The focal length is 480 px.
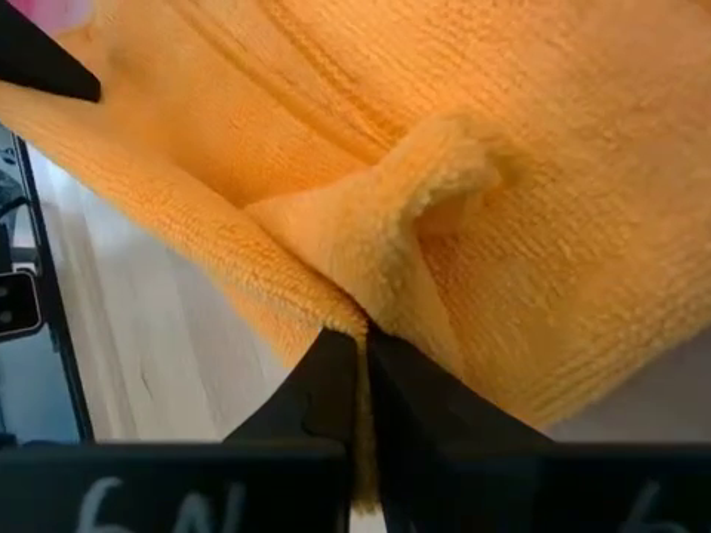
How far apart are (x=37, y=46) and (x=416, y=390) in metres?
0.19

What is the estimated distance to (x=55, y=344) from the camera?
33.0 cm

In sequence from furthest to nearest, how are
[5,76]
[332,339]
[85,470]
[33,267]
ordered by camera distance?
1. [33,267]
2. [5,76]
3. [332,339]
4. [85,470]

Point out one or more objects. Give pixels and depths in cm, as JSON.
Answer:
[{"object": "towel", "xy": [345, 293], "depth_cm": 10.5}]

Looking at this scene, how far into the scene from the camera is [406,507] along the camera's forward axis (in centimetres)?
7.4

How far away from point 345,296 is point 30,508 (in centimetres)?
7.5

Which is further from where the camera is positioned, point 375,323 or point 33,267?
point 33,267

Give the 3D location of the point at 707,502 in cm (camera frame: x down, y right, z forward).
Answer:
(1.7, 2.5, 3.6)

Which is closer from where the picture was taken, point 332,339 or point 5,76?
point 332,339

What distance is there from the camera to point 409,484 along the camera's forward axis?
0.237ft

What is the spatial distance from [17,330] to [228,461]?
370 mm

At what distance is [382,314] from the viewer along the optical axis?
0.10 m

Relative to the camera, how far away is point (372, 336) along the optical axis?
96 mm

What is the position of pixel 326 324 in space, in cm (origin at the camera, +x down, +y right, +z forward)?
(1.2, -0.6, 10.2)

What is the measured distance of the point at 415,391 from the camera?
7.1cm

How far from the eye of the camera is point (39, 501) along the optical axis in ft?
0.12

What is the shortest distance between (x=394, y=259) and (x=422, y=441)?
0.04 metres

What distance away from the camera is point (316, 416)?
0.208ft
